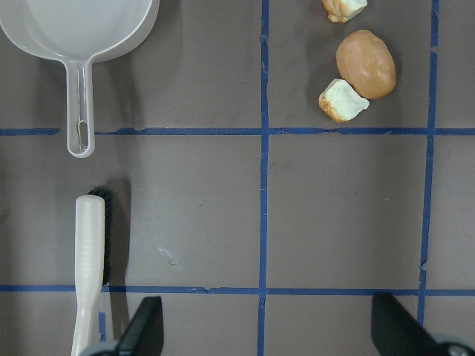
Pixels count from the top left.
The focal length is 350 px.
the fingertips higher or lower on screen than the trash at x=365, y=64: lower
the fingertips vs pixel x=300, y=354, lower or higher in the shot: higher
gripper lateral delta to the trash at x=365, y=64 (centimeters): 14.8 to the right
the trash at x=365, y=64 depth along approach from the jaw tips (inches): 11.8
